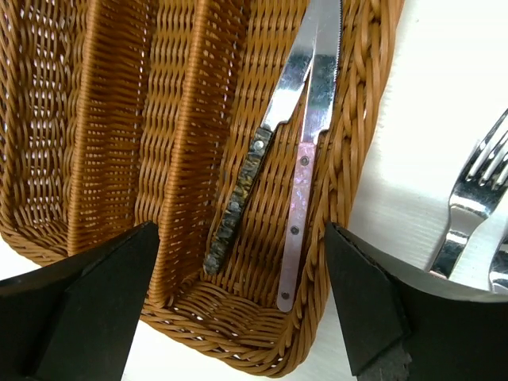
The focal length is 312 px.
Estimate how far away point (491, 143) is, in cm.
17.4
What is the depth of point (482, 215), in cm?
17.9
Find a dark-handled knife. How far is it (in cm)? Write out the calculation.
Pixel: (239, 191)
Opposite edges: (210, 274), (316, 22)
Span in the image = sqrt((316 - 210)**2 + (274 - 22)**2) = 273 px
Real span ~ 18.9 cm
Depth = focal length * real span / span in the image = 312 * 18.9 / 273 = 21.6 cm
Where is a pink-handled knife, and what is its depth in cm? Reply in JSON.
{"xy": [301, 199], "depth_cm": 20.7}
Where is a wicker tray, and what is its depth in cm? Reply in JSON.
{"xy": [112, 119], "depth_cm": 23.6}
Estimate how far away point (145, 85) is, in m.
0.254
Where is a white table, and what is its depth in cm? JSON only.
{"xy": [445, 72], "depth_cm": 17.9}
